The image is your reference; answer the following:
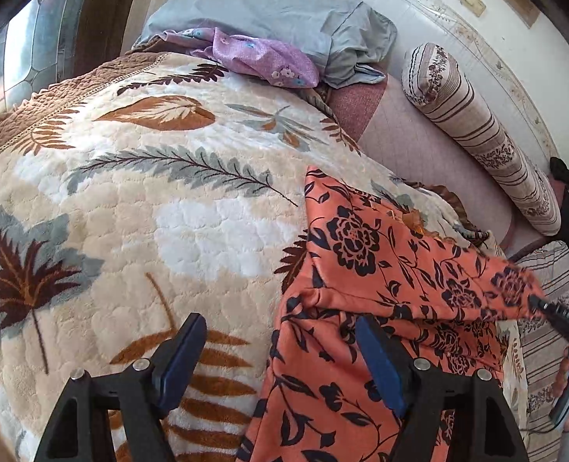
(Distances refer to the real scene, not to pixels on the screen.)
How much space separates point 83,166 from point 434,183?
0.68 meters

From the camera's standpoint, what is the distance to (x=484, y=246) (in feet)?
1.67

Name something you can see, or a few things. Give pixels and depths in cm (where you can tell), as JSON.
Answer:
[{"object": "leaf-patterned blanket", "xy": [144, 218], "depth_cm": 16.9}, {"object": "pink sheet", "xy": [416, 141], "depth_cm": 48.4}, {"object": "window", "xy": [20, 56]}, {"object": "grey pillow", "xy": [280, 21]}, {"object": "purple floral cloth", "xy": [257, 56], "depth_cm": 35.2}, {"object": "striped bolster", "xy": [479, 133]}]

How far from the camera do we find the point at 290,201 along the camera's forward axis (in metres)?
0.26

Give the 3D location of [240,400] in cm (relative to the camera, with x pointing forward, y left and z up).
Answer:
(11.9, 2.7, -10.4)

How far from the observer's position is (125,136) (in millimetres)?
217

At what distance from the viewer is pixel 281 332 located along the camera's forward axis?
15.4 centimetres

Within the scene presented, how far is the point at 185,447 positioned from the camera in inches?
3.19

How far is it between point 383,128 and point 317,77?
189mm

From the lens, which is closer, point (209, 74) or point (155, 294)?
point (155, 294)

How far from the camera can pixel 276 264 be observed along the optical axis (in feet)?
0.67

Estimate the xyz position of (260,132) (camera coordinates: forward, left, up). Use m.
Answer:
(0.330, 0.034, 0.146)

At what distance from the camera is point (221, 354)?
13.4 centimetres

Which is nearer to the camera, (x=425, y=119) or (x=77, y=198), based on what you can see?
(x=77, y=198)

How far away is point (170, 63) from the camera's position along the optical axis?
0.36 metres

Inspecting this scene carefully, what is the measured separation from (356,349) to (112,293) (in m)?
0.17

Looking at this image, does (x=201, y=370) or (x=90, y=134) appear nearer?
(x=201, y=370)

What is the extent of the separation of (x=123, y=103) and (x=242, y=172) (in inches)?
8.94
